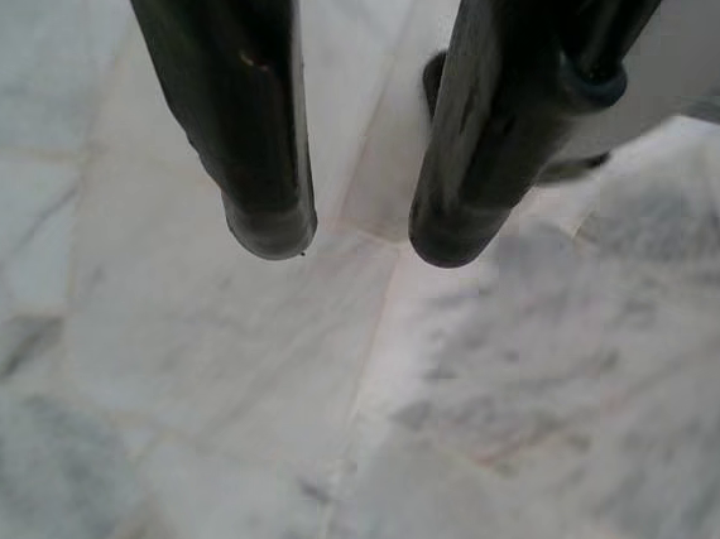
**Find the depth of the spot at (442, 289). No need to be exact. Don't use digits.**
sixty-two centimetres

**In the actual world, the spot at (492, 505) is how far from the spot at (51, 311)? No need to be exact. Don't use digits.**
sixty-one centimetres

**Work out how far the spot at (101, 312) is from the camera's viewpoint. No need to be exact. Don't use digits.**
sixty-two centimetres

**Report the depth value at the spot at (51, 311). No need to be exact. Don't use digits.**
sixty-two centimetres

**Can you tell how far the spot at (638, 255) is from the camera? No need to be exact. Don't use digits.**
sixty-two centimetres

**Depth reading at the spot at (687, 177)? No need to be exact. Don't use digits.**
sixty-two centimetres

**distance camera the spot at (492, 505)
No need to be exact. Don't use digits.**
sixty-three centimetres

